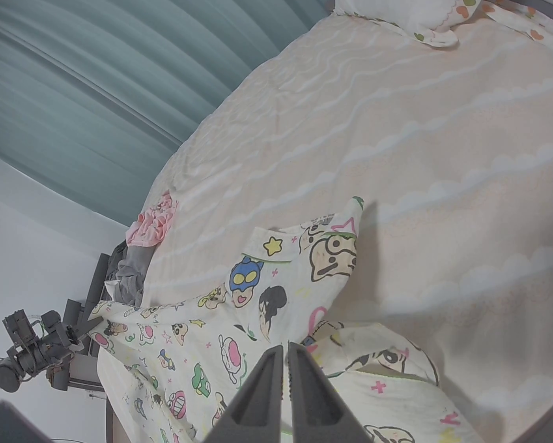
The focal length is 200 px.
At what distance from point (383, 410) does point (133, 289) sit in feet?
2.257

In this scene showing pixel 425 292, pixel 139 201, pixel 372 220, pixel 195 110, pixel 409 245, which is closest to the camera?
pixel 425 292

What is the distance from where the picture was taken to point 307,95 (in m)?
0.363

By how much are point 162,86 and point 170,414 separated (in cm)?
160.8

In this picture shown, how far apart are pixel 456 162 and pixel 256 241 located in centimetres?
21.3

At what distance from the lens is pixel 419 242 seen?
0.131 metres

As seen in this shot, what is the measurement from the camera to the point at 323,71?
1.222 feet

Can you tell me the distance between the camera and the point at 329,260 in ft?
0.432

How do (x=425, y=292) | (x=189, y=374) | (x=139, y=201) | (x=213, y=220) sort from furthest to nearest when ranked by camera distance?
(x=139, y=201) > (x=213, y=220) > (x=189, y=374) > (x=425, y=292)

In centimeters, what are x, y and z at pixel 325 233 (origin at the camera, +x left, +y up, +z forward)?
(-3.7, -0.9, 15.3)

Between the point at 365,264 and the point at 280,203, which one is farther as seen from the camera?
the point at 280,203

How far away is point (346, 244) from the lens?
0.436ft

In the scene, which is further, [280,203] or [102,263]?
[102,263]

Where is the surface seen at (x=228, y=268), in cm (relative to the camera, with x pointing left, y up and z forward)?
(6.7, -6.5, 27.3)

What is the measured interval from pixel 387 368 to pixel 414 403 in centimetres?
2.6

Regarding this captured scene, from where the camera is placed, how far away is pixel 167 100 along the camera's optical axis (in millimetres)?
1205

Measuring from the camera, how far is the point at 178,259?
42.1cm

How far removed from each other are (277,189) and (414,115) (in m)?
0.191

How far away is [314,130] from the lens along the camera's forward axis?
0.291 meters

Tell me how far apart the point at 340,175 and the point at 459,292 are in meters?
0.155

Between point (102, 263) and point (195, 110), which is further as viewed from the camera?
point (102, 263)

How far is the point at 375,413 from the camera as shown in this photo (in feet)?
0.258

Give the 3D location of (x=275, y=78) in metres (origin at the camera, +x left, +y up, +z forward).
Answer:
(0.003, 0.449, 0.574)
